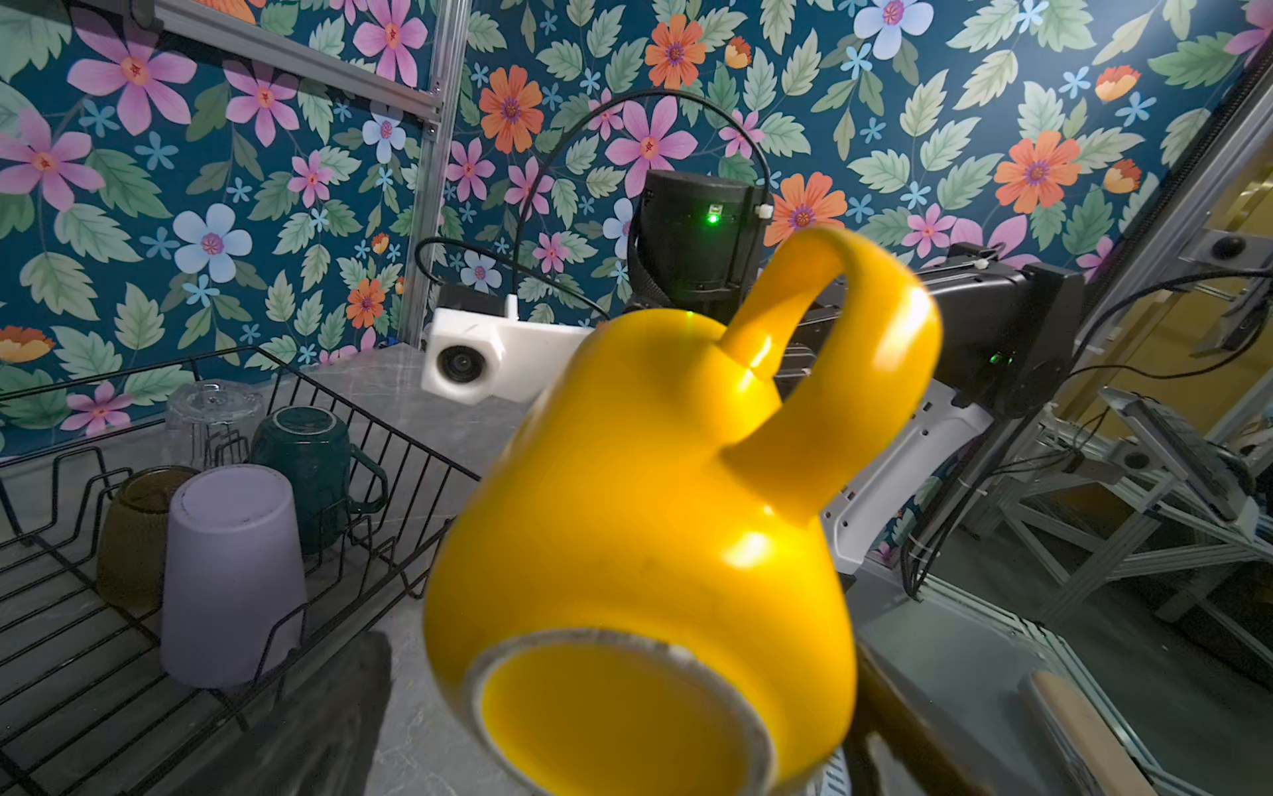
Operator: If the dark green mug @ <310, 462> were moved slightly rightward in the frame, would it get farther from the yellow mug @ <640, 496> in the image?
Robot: no
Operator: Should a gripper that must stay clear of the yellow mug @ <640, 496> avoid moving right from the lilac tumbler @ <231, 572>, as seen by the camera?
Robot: yes
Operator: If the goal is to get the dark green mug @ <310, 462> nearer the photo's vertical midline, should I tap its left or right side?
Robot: left
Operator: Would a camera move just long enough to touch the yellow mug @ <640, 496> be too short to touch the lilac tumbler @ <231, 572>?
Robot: yes
